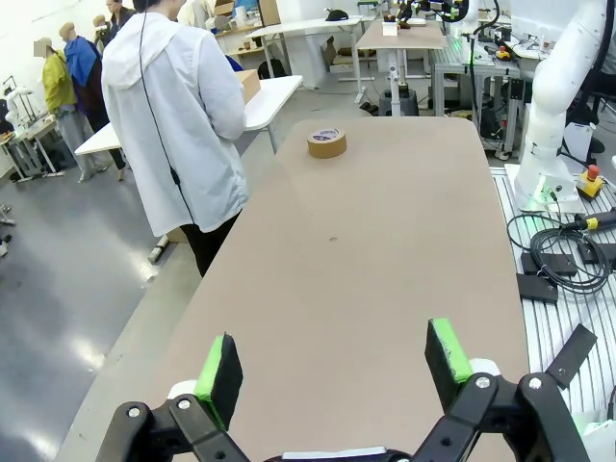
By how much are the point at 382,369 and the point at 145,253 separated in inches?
83.70

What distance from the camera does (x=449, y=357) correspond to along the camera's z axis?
10.4cm

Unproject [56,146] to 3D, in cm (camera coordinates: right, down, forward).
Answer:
(-328.9, -115.6, 365.5)

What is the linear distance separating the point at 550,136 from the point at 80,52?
3.428 metres

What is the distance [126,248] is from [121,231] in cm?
26.4

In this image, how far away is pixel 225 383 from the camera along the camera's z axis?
4.52 inches

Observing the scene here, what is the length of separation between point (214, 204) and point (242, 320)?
0.506 m

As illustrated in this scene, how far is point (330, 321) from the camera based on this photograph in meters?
0.558

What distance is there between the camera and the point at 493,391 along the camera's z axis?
8.3 centimetres

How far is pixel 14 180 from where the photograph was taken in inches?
168.16

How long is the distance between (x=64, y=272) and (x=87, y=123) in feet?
5.782

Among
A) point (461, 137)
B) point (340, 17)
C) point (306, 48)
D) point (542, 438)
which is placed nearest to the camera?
point (542, 438)

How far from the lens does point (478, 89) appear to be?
6.694 feet

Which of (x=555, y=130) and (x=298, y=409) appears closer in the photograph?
(x=298, y=409)

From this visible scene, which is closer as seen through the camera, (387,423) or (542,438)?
(542,438)

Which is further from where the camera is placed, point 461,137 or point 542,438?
point 461,137

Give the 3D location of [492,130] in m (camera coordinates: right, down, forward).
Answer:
(1.388, -0.778, 2.274)

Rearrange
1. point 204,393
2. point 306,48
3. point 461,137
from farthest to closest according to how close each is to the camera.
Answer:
point 306,48, point 461,137, point 204,393

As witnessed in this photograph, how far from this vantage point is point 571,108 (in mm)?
1657

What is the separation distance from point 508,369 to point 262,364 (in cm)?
38.1

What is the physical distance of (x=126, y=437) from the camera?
0.076 metres

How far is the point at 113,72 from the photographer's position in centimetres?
75.9

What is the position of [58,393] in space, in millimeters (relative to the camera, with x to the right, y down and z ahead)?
(-1394, 890, 1457)
